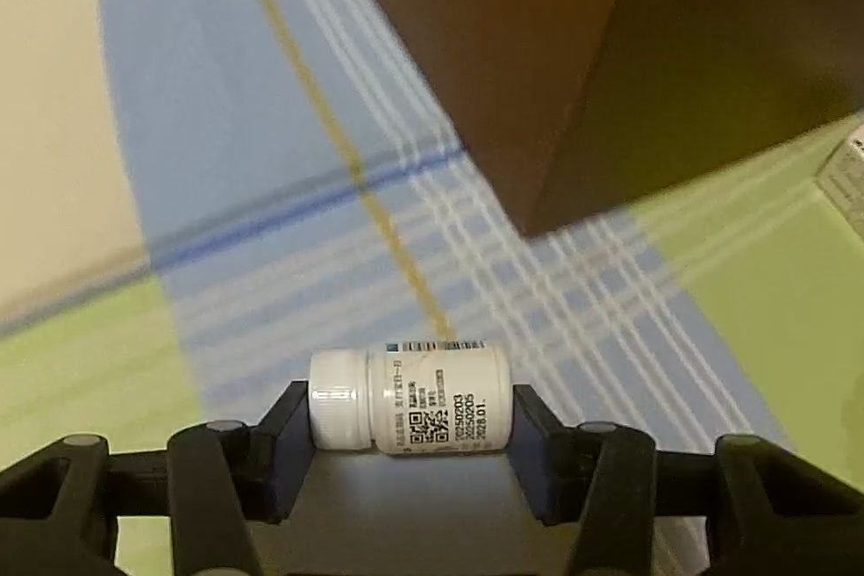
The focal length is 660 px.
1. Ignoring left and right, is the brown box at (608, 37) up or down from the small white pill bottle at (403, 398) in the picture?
up
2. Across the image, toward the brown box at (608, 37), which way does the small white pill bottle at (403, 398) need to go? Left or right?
right
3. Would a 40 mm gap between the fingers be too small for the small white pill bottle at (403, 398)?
No
